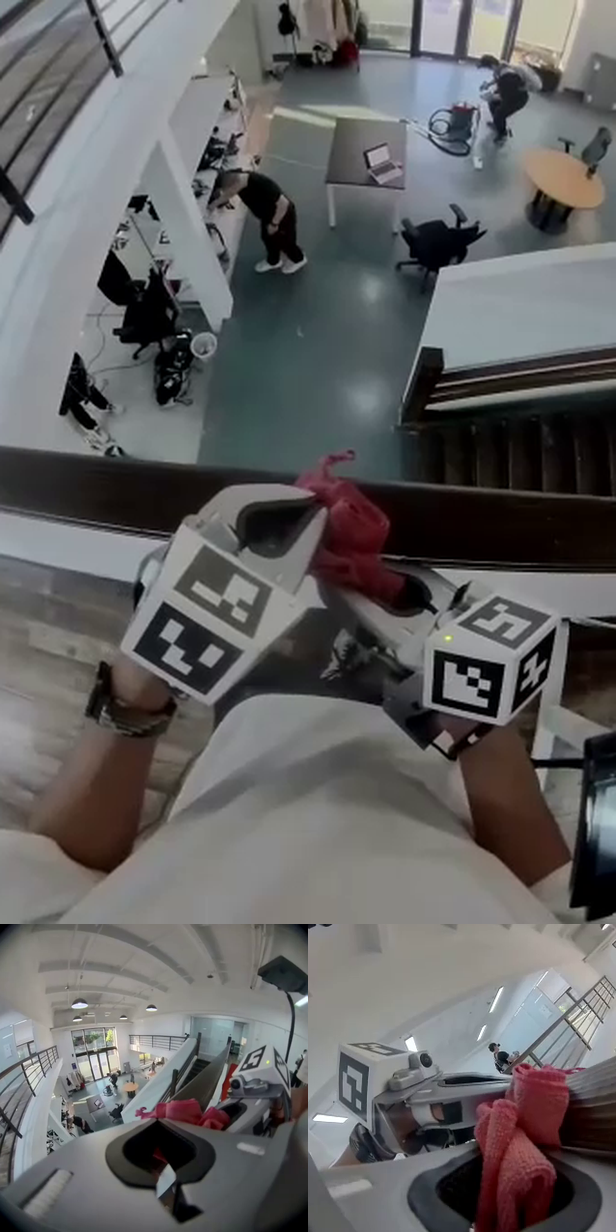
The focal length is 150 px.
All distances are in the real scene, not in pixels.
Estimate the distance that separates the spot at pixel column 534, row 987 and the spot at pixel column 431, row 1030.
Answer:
about 377 cm
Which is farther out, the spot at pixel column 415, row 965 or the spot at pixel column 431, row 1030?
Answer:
the spot at pixel column 431, row 1030
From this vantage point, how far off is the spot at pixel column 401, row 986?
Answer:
about 167 cm
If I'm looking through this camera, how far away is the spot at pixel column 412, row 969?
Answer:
about 178 cm
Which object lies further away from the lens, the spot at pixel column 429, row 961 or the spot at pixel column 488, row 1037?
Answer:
the spot at pixel column 488, row 1037
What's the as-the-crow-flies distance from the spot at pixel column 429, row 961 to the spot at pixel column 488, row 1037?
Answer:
about 566 cm
